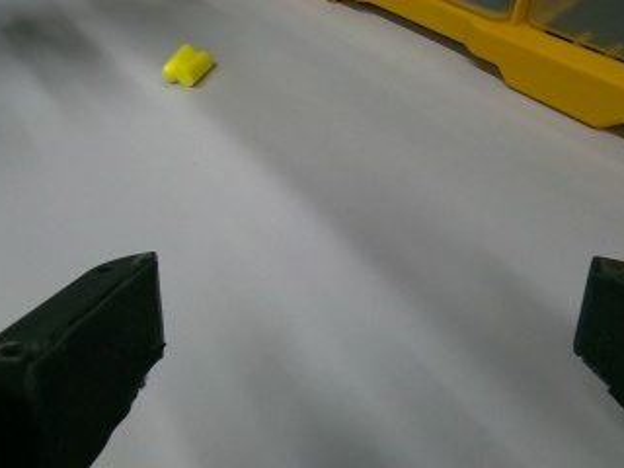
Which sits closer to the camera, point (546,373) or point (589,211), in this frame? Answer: Point (546,373)
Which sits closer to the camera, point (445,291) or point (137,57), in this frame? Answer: Point (445,291)
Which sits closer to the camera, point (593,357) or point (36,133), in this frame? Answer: Point (593,357)
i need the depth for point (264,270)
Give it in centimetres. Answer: 16.5 centimetres
